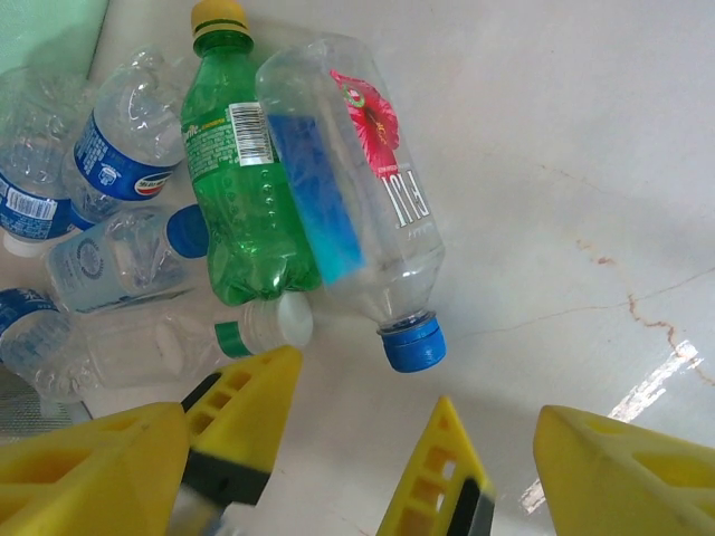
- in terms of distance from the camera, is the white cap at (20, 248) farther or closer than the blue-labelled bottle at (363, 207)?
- Farther.
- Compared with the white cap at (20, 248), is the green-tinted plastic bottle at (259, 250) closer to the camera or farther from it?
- Closer.
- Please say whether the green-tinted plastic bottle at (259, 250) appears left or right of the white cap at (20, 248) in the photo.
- Right.
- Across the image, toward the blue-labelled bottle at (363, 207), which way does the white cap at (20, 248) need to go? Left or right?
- Right.
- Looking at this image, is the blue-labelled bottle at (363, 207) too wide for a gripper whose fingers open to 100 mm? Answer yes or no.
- No.
